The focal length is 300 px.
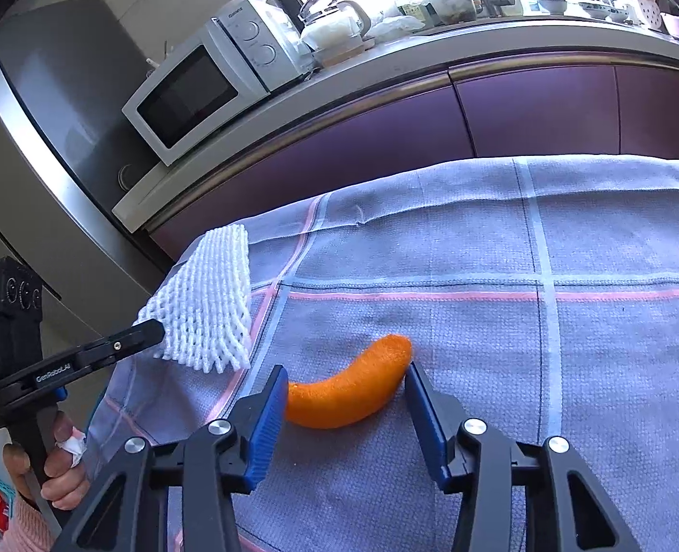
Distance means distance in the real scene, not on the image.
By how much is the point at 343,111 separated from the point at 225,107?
13.47 inches

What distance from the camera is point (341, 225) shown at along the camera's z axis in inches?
8.78

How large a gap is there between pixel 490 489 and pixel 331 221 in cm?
21.2

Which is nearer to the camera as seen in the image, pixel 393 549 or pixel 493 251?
pixel 393 549

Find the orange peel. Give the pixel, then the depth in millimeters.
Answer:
(352,390), 114 millimeters

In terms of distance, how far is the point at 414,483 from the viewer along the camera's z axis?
0.091 meters

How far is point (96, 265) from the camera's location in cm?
56.1

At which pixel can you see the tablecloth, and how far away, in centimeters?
[583,351], 9.0 centimeters

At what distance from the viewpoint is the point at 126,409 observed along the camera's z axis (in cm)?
21.1

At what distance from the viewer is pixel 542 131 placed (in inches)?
14.77

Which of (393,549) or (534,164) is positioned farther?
(534,164)

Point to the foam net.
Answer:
(208, 307)

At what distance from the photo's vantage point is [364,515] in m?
0.089

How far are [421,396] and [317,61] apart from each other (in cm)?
78.4

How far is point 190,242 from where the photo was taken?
0.627m

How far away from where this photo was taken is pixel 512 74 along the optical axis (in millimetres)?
321

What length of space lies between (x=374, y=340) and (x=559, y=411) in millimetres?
95

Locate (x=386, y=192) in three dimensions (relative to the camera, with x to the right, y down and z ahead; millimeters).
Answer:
(35, -63, 216)

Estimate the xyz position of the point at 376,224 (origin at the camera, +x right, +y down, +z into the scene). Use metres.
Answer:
(0.026, -0.037, 0.204)

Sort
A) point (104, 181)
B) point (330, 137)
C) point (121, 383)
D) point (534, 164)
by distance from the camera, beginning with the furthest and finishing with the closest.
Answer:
point (104, 181) → point (330, 137) → point (121, 383) → point (534, 164)
